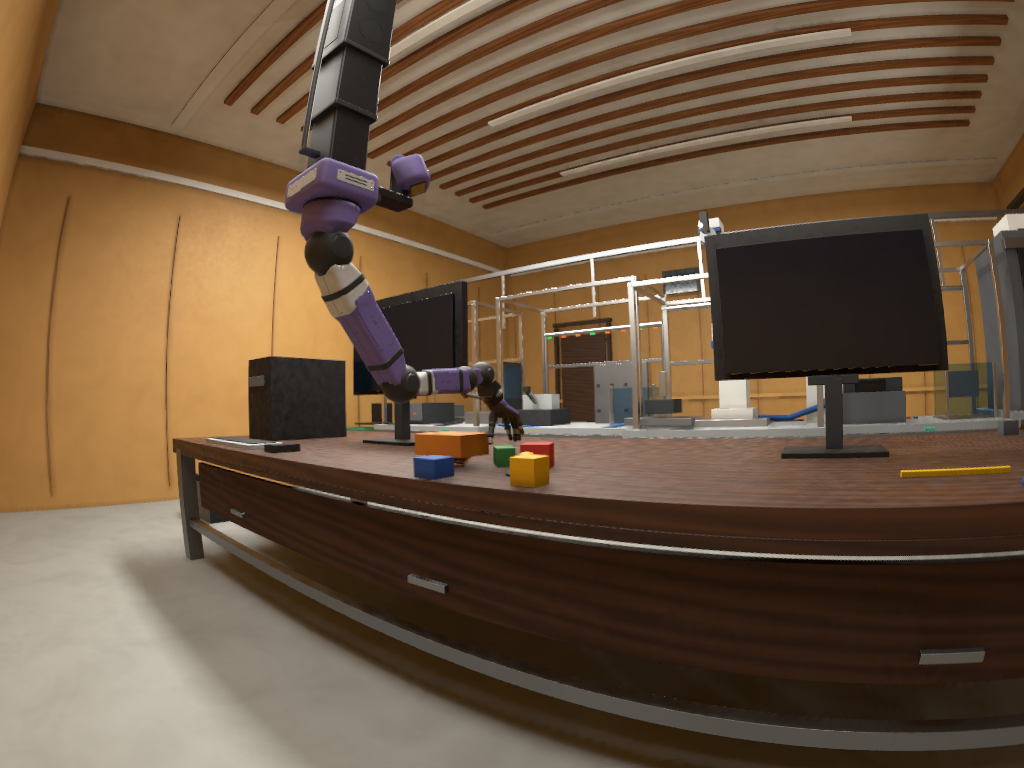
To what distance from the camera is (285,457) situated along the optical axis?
1.768m

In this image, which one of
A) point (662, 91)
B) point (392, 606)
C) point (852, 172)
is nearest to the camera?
point (392, 606)

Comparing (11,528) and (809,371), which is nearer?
(809,371)

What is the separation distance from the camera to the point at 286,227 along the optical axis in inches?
212.69

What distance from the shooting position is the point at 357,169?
100.2 cm

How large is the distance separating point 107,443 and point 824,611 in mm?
5328

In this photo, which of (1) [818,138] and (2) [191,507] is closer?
(2) [191,507]

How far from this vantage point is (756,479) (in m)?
1.067

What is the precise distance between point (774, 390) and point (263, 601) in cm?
679.3

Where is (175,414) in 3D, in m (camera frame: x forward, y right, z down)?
(4.249, -3.458, 0.313)

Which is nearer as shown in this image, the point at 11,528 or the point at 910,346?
the point at 910,346

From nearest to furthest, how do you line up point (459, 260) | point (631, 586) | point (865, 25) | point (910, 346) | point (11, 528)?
point (631, 586) → point (910, 346) → point (11, 528) → point (865, 25) → point (459, 260)

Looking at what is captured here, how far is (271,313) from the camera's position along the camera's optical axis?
525.8cm

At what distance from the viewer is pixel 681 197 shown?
6708mm

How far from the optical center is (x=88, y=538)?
8.271 feet

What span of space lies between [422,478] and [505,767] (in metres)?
0.828

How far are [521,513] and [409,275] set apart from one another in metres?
6.541

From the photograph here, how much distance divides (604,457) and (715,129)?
15.581 feet

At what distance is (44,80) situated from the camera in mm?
2433

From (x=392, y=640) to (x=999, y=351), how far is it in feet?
13.322

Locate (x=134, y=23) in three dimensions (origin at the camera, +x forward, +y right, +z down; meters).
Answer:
(2.315, -2.977, -2.843)

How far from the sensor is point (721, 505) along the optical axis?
0.837m

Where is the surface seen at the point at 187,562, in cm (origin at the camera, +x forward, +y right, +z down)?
(243.5, -199.2, 109.6)
